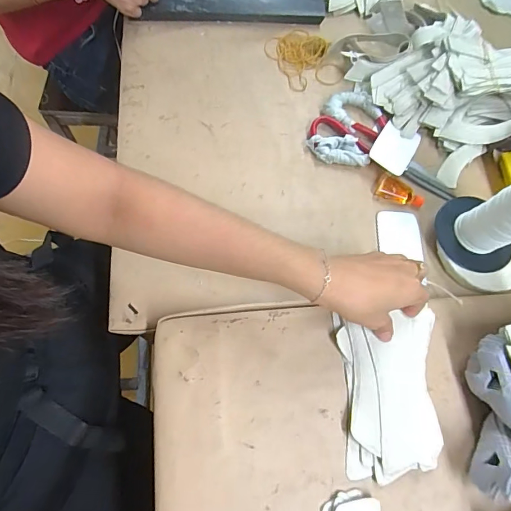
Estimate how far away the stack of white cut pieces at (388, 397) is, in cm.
38.9
